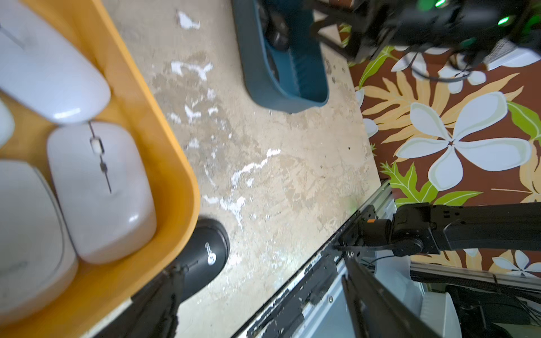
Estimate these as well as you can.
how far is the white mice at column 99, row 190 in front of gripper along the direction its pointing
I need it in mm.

About 61 mm.

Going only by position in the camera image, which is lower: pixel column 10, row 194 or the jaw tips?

The jaw tips.

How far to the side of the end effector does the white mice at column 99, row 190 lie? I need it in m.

Left: 0.132 m.

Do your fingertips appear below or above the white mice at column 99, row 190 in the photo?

Below.

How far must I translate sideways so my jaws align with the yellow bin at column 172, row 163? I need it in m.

Left: 0.083 m.

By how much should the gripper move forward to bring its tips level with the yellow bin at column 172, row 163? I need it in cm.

About 8.5 cm.

